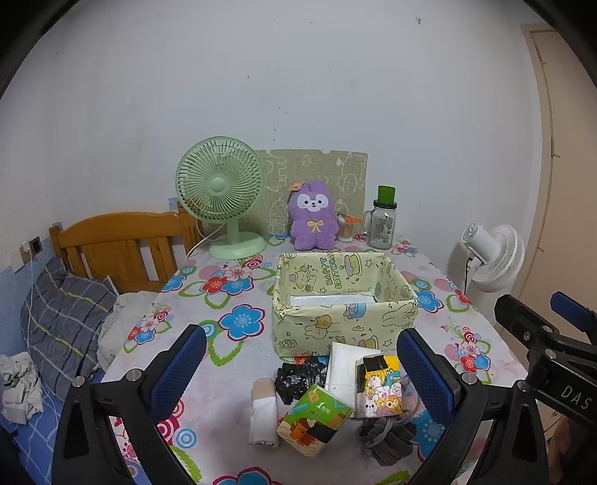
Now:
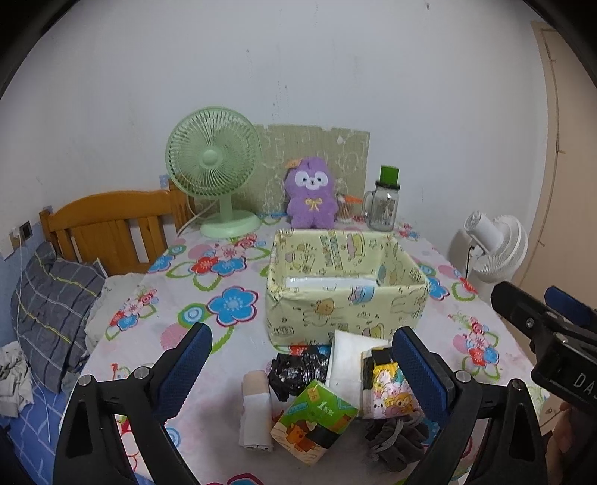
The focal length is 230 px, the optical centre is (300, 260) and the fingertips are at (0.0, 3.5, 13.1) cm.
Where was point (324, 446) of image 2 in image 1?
[323, 440]
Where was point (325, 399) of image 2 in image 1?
[323, 400]
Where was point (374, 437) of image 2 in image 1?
[366, 433]
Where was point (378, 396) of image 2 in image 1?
[369, 398]
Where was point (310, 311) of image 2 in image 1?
[311, 326]
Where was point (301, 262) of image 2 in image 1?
[304, 282]
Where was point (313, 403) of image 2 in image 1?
[313, 403]
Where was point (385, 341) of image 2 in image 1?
[378, 350]
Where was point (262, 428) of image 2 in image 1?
[269, 426]
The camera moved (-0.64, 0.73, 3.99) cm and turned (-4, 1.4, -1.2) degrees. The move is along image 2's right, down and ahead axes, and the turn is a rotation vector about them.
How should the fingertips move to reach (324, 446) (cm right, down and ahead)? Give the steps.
In image 1: (323, 440)
Lens distortion: large, but it has little effect on this depth
With the camera's turn undone = (323, 440) rotated by (4, -1.4, 1.2) degrees = (313, 415)
Shift in y = 415 − 446 = -31 px
Pixels from centre = 415 − 260 = 155 px
Depth = (focal length × move down − pixels from centre × move ahead) ÷ shift = (230 × 0.73 − 155 × 3.99) ÷ (-31) = (167.9 − 618.45) ÷ (-31) = -450.55 ÷ (-31) = 14.5 cm
Right of the camera ≈ 2.0 cm
Down from the camera ≈ 15.5 cm
From the fingertips = (right, down, depth) − fingertips = (2.0, 15.5, 14.5) − (0.0, 3.5, 13.1) = (2.0, 12.0, 1.4) cm
Between the fingers? no
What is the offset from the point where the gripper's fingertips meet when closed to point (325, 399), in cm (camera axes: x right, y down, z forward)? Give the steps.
In image 1: (323, 400)
Lens distortion: too large to triangulate
Depth by eye ≈ 17.9 cm
Right of the camera ≈ 2.2 cm
Down from the camera ≈ 12.4 cm
From the fingertips = (right, down, depth) − fingertips = (2.2, 12.4, 17.9) − (0.0, 3.5, 13.1) = (2.2, 8.9, 4.8) cm
Between the fingers? no
